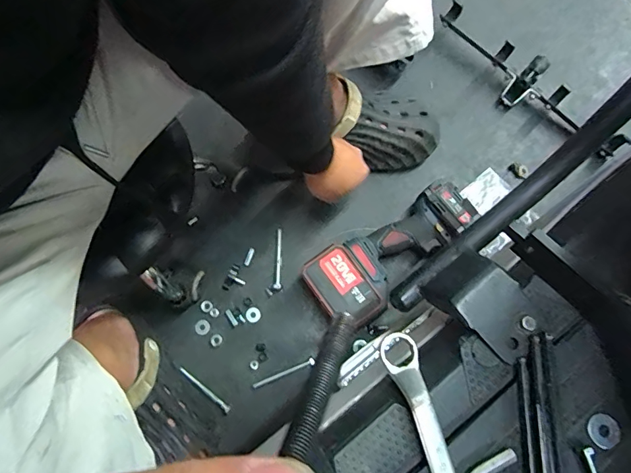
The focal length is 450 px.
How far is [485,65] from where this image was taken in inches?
30.25

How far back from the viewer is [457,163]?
74.2cm

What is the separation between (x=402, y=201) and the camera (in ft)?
2.40

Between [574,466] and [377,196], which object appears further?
[377,196]

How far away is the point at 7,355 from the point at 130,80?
238 millimetres

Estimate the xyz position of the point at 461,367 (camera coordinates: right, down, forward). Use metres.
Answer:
(0.106, 0.095, 0.326)

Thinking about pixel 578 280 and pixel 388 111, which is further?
pixel 388 111

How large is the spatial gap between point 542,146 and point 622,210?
0.47 metres

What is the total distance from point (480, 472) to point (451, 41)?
2.325 feet

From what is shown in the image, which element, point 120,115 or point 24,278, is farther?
point 120,115

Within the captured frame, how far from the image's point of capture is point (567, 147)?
14.31 inches

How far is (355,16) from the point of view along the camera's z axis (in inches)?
19.42

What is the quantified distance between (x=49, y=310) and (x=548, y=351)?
1.250 ft

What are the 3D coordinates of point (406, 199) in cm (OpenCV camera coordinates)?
(14.8, -6.1, 73.2)

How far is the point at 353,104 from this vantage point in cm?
62.8

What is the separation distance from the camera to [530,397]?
0.31 m

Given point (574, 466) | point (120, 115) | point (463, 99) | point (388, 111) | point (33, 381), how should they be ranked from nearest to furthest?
point (574, 466)
point (33, 381)
point (120, 115)
point (388, 111)
point (463, 99)

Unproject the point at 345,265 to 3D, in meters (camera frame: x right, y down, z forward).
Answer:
(0.042, 0.040, 0.619)

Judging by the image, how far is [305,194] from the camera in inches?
28.40

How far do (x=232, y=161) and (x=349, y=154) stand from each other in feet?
0.69

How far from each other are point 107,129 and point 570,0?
2.699ft

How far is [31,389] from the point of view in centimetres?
33.8

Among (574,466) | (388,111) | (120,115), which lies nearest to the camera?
(574,466)
